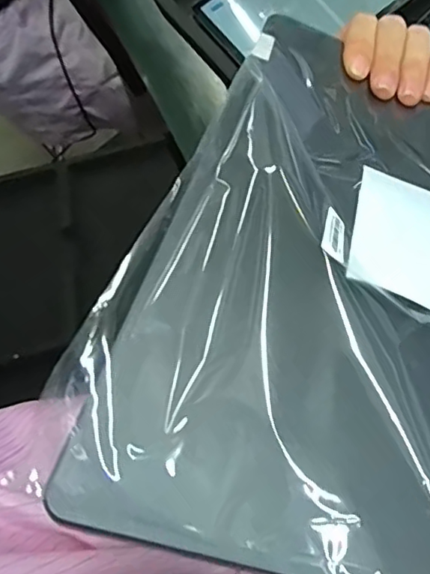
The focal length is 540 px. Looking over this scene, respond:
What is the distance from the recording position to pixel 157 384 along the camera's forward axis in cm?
16.7

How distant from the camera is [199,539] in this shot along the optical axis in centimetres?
14.5

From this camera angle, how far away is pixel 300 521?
147 mm

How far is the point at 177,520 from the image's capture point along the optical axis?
147 mm

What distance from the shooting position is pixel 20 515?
9.08 inches

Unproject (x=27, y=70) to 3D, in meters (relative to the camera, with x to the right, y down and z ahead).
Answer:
(-0.309, -0.379, 1.108)

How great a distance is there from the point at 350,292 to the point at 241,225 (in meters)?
0.045

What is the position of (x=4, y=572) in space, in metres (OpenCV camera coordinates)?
(-0.068, 0.099, 0.201)

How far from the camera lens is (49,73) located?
1116 mm

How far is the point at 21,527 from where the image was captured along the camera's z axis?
0.234 meters

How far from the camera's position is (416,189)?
0.754 ft

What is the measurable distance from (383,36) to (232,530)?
0.248 m

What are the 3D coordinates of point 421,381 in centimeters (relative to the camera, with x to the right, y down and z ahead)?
(7.1, 3.3, 17.2)

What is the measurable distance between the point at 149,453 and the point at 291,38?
214 mm

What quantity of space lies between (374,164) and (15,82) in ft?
3.367

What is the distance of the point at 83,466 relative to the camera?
153mm
